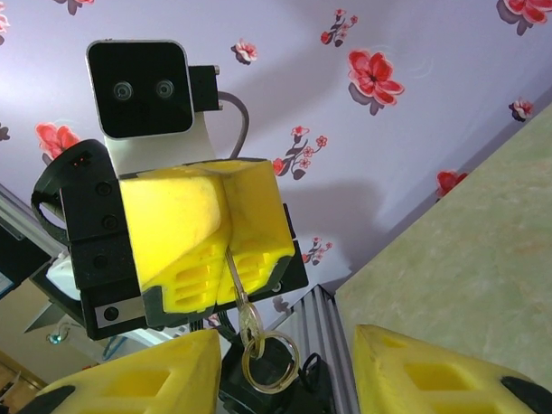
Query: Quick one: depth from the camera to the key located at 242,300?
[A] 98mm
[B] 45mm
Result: [A]
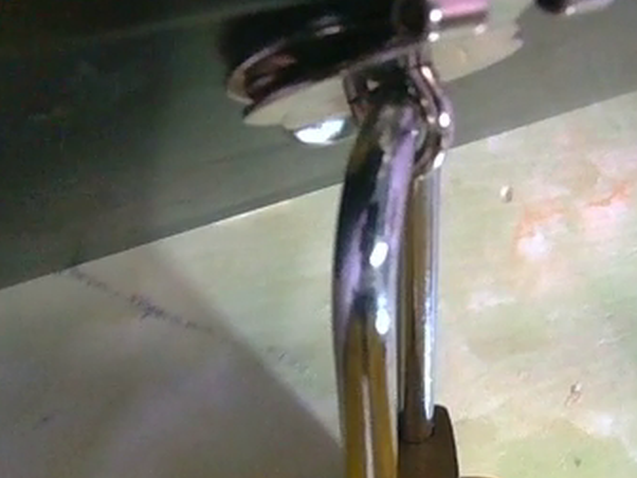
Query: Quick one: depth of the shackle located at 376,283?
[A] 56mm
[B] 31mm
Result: [A]
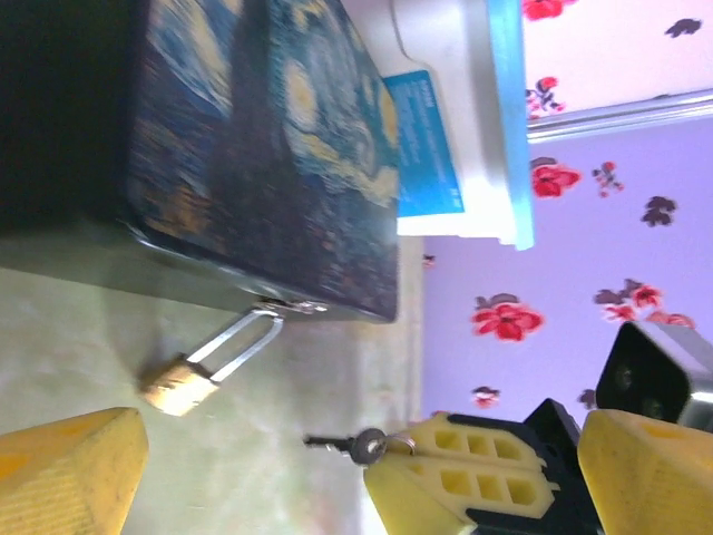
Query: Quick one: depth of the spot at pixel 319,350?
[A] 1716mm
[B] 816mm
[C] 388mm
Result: [C]
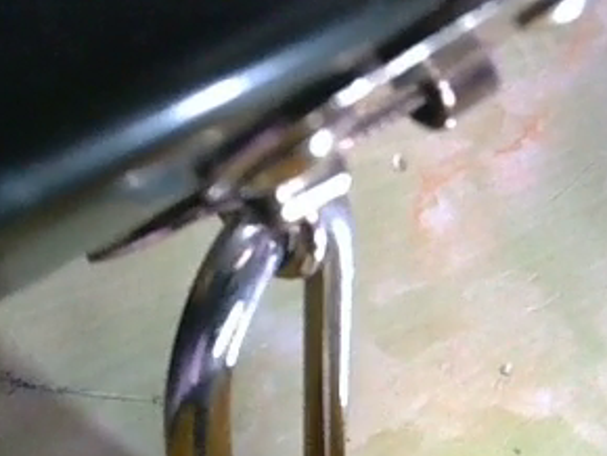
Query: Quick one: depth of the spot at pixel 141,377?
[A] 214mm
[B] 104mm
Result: [B]
